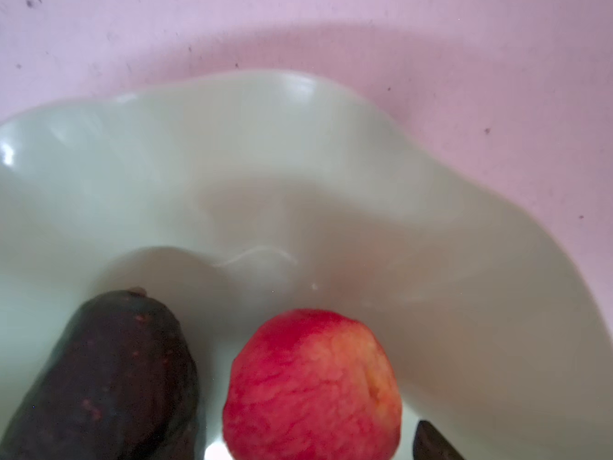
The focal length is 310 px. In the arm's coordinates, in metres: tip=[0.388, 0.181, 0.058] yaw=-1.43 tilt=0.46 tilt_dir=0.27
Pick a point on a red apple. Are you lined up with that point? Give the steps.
Red apple: pixel (312, 408)
Where the gripper would land: (303, 436)
Error right in the image: about 0.003 m
Error up in the image: about 0.015 m
Image right, in the arm's axes = (cos(yaw), sin(yaw)) = (cos(-1.43), sin(-1.43)) = (0.140, -0.990)
Image up, in the arm's axes = (-sin(yaw), cos(yaw)) = (0.990, 0.140)
Move = error right * image right + error up * image up = 0.003 * (0.140, -0.990) + 0.015 * (0.990, 0.140) = (0.015, -0.001) m
Target = tip + move = (0.388, 0.181) + (0.015, -0.001) = (0.403, 0.180) m
Distance to move = sqrt(0.015^2 + (-0.001)^2) = 0.015 m
Lined up (within 0.02 m)? 0.015 < 0.02, so yes
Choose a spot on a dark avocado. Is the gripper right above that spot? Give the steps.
Dark avocado: pixel (99, 399)
Where the gripper would land: (303, 436)
Error right in the image: about -0.055 m
Error up in the image: about 0.015 m
Image right, in the arm's axes = (cos(yaw), sin(yaw)) = (cos(-1.43), sin(-1.43)) = (0.140, -0.990)
Image up, in the arm's axes = (-sin(yaw), cos(yaw)) = (0.990, 0.140)
Move = error right * image right + error up * image up = -0.055 * (0.140, -0.990) + 0.015 * (0.990, 0.140) = (0.007, 0.057) m
Target = tip + move = (0.388, 0.181) + (0.007, 0.057) = (0.395, 0.238) m
Distance to move = sqrt(0.007^2 + 0.057^2) = 0.057 m
Lined up (within 0.02 m)? 0.057 >= 0.02, so no
